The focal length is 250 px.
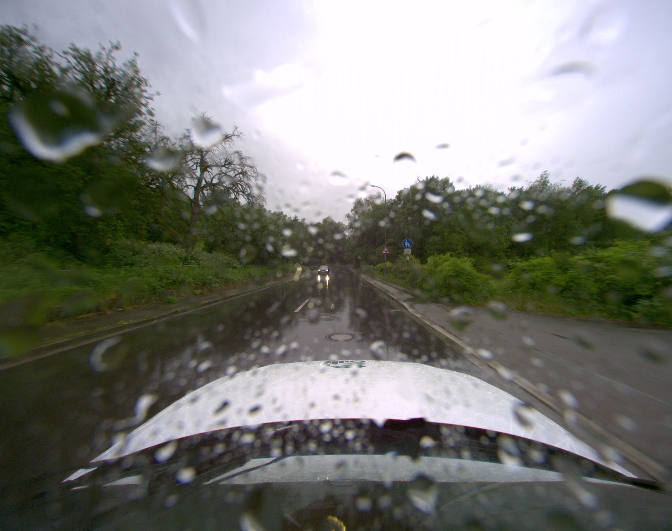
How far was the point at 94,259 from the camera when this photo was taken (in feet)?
34.3

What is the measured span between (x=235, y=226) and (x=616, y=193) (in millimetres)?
51643

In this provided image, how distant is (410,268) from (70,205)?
50.0 ft

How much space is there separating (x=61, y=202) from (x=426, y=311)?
12900mm

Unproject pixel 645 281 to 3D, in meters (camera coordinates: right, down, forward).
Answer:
(8.52, 0.43, 6.86)

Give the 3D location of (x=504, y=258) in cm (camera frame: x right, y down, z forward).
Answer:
(1978, -85, 2943)

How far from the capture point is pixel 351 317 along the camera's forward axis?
24.3 ft

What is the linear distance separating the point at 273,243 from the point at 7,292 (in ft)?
62.4

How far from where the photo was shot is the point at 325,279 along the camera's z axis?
43643 millimetres

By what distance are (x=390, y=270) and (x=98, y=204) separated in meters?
19.1

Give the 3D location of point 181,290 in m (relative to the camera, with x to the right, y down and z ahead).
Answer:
(-6.67, 1.08, 11.13)

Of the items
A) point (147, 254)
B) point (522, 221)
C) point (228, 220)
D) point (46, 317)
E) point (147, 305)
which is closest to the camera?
point (46, 317)

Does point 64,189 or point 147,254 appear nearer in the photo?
point 64,189

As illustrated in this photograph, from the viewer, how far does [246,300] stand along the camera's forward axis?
61.4 ft

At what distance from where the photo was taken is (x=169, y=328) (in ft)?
34.7

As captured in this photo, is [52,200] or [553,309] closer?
[553,309]

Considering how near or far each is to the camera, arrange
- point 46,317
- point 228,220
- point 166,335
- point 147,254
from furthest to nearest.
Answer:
point 228,220, point 147,254, point 166,335, point 46,317

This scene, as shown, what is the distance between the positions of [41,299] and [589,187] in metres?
50.4

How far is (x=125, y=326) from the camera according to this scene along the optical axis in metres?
6.36

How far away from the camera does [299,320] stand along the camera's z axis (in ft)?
23.4

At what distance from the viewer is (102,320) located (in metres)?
6.82

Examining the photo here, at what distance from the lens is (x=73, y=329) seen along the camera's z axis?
5.88 m

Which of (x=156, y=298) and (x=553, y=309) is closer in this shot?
(x=553, y=309)
